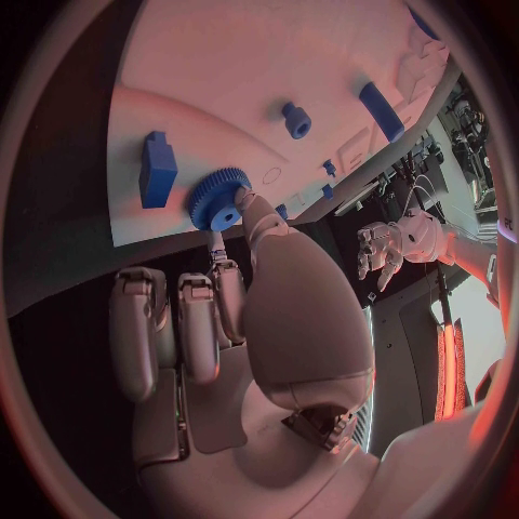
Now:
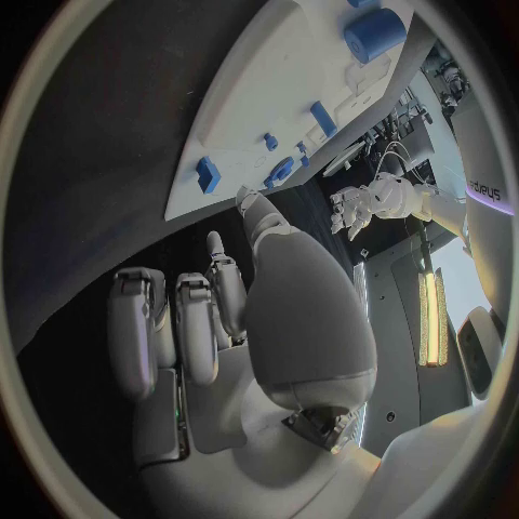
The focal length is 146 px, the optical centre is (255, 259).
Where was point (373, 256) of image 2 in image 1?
[380, 301]
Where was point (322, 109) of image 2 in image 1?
[381, 97]
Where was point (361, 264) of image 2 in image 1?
[368, 308]
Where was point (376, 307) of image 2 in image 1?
[383, 355]
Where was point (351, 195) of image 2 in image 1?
[381, 232]
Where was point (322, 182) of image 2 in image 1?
[333, 222]
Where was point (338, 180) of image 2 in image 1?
[349, 220]
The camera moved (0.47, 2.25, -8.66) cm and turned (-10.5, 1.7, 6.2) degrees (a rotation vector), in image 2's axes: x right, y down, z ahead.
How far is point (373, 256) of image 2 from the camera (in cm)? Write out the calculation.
Match in image 1: (380, 301)
Lens distortion: too large to triangulate
Estimated depth: about 217.9 cm
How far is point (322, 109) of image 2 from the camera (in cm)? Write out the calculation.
Match in image 1: (381, 97)
Lens distortion: too large to triangulate
Estimated depth: about 13.1 cm
